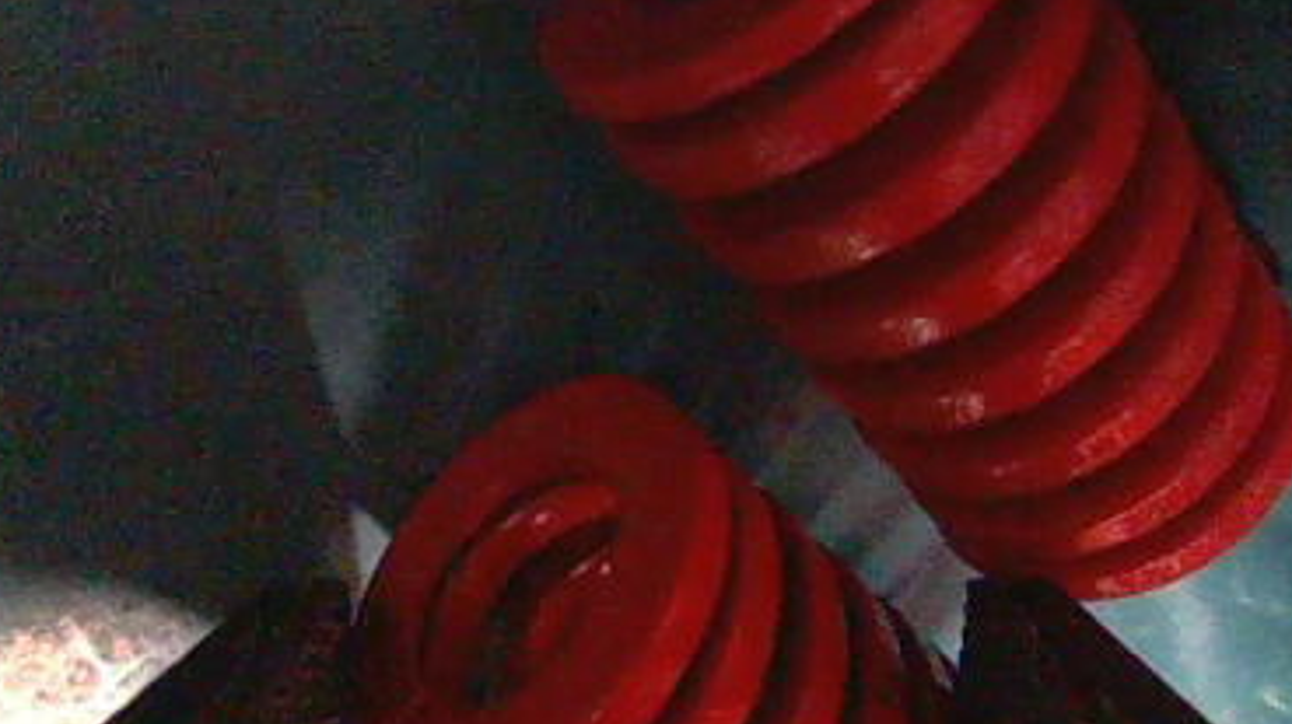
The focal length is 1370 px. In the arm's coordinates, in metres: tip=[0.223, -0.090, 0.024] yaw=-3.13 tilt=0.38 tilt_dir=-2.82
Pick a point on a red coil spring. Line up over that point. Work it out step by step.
Red coil spring: at (656, 676)
Going straight down, the gripper lands at: (653, 646)
Offset right in the picture ≈ -0.005 m
Offset up in the picture ≈ 0.010 m (measured parallel to the ground, though from here the point appears below the landing spot)
Picture right, in the arm's axes = (cos(yaw), sin(yaw)) = (cos(-3.13), sin(-3.13)) = (-1.000, -0.012)
Picture up, in the arm's axes = (-sin(yaw), cos(yaw)) = (0.012, -1.000)
Move = offset right · picture right + offset up · picture up = -0.005 · (-1.000, -0.012) + 0.010 · (0.012, -1.000) = (0.005, -0.010) m
New position = tip + move = (0.223, -0.090) + (0.005, -0.010) = (0.228, -0.100) m
Length of the move = √(0.005² + (-0.010)²) = 0.011 m
Lined up to begin with (within 0.02 m)? 0.011 < 0.02, so yes
